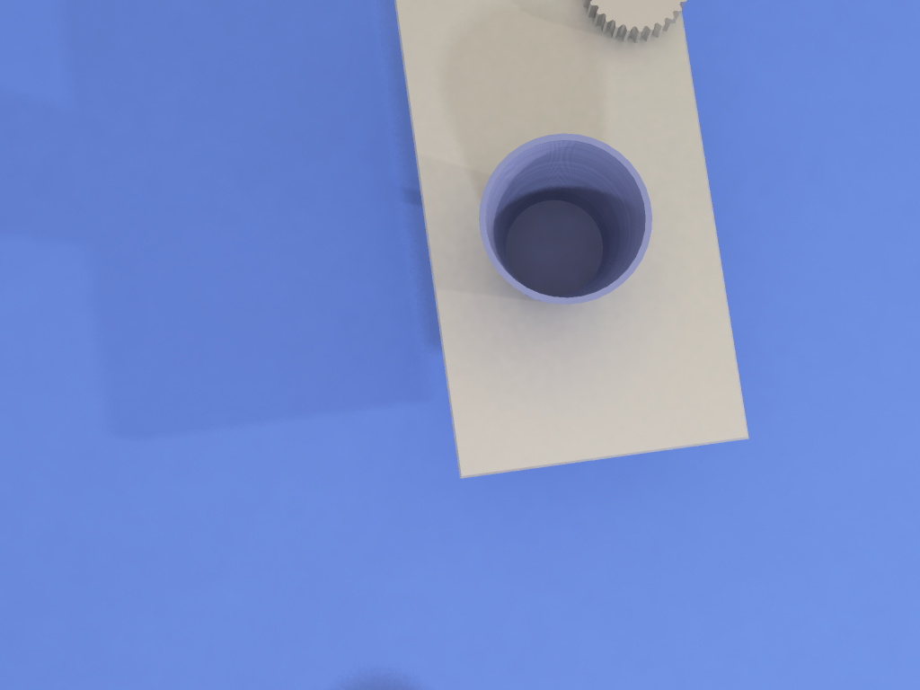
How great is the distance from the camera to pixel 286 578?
2.786ft

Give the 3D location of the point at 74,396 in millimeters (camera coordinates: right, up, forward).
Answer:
(-213, -29, 859)

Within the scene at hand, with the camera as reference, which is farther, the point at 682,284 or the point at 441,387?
the point at 441,387

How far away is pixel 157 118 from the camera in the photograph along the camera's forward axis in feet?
2.875

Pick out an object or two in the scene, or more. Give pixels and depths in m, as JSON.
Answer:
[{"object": "cup", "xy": [565, 218], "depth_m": 0.777}]

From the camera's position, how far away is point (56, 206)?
0.871m

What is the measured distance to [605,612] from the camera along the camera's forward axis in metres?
0.848

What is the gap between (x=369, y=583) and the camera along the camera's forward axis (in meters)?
0.849

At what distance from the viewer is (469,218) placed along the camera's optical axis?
0.781 metres

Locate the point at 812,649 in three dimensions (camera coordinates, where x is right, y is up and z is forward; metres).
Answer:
(0.192, -0.165, 0.846)

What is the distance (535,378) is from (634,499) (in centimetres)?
12.1

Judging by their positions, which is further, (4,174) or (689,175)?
(4,174)

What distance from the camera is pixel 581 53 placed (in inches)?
31.13

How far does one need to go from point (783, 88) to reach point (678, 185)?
13.7cm

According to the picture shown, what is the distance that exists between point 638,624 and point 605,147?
28.3cm

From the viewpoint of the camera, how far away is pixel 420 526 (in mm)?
852

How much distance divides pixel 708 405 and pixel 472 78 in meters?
0.203

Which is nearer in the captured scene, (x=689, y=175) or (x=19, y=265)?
(x=689, y=175)
